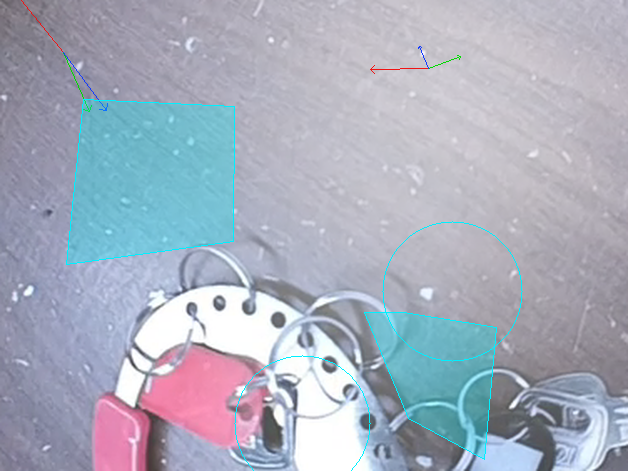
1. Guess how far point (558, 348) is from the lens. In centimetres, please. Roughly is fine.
12 centimetres
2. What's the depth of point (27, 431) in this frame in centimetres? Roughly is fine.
17 centimetres
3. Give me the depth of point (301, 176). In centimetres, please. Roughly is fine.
14 centimetres
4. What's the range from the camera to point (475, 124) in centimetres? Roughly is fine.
13 centimetres
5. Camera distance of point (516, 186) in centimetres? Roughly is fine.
12 centimetres
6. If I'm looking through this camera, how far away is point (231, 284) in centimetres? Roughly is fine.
14 centimetres
